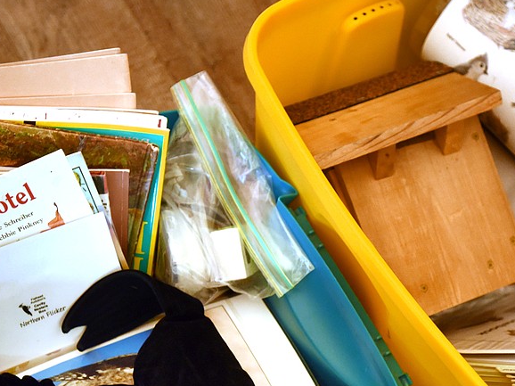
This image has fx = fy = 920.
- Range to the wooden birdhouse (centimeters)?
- It's roughly 97.5 cm from the lens.
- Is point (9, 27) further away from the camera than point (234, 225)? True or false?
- True.
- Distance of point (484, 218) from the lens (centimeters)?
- Approximately 98.7 cm.
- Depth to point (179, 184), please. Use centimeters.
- About 94.1 cm.
